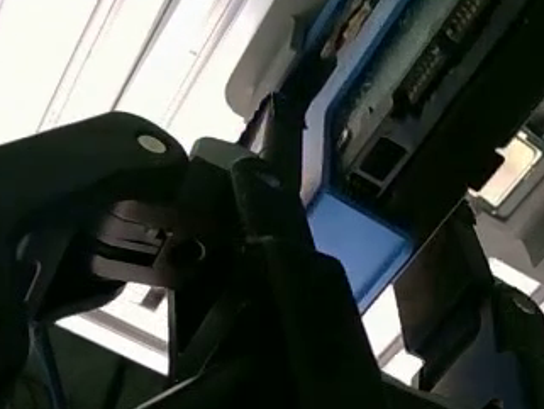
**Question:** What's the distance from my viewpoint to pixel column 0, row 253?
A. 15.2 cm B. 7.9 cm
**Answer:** B.

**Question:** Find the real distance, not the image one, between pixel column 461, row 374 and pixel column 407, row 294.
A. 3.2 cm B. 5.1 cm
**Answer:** A.

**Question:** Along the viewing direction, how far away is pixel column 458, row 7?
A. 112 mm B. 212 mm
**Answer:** A.

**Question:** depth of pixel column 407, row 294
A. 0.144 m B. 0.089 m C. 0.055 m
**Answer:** A.

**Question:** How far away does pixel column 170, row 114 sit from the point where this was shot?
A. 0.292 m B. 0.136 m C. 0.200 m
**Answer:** A.

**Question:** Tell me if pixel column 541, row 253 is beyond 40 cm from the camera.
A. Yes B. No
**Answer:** B.

